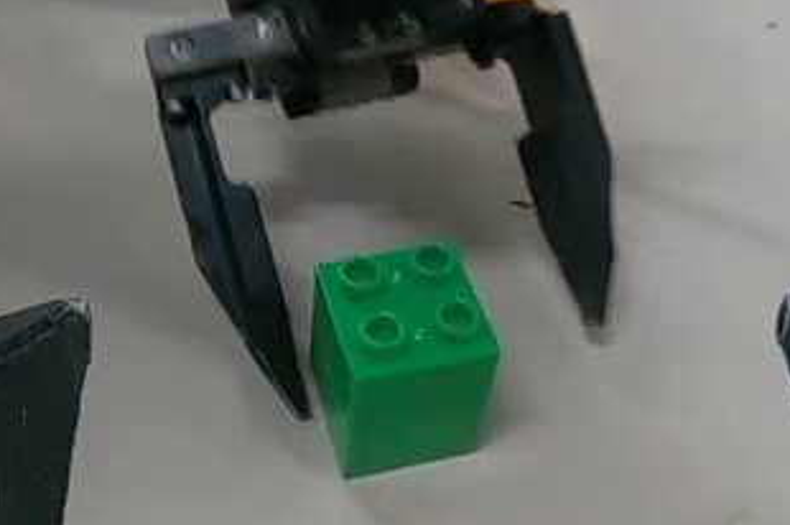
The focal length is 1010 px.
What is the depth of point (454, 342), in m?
0.193
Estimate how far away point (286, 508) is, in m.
0.203
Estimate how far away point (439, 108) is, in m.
0.289
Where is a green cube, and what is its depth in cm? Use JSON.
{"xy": [401, 337], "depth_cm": 19.0}
